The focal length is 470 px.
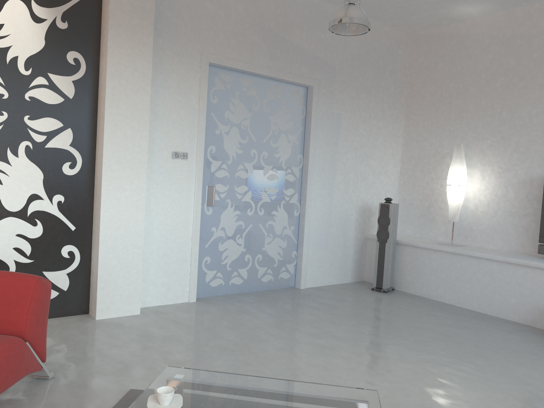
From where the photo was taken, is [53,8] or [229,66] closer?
[53,8]

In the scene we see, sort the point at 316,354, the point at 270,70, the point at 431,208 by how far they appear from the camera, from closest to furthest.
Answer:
the point at 316,354, the point at 270,70, the point at 431,208

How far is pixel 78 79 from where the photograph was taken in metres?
4.06

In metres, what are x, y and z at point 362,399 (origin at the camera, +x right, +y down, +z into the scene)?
(0.43, 0.93, 2.24)

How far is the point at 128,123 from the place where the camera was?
4.15 m

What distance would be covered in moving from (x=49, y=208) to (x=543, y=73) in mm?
5319

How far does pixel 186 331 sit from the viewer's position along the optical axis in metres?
3.95

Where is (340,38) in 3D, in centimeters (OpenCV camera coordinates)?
(86, -207, 590)

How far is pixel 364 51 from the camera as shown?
6.17 meters

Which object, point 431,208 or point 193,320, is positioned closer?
point 193,320

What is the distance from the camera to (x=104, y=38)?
13.4 feet

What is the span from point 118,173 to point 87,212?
46cm

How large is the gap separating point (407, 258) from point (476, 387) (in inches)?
112

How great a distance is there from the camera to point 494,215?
5.70m

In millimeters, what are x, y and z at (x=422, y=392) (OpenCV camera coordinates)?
(972, 1219, 3040)

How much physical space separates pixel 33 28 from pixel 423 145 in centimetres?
488

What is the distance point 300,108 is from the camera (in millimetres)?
5714

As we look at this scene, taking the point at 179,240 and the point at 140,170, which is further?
the point at 179,240

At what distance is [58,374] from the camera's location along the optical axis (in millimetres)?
2985

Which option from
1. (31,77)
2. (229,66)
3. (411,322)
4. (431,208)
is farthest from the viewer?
(431,208)

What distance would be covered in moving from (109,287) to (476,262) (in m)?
3.86

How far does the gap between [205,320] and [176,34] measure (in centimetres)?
273

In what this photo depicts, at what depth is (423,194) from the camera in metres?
6.49
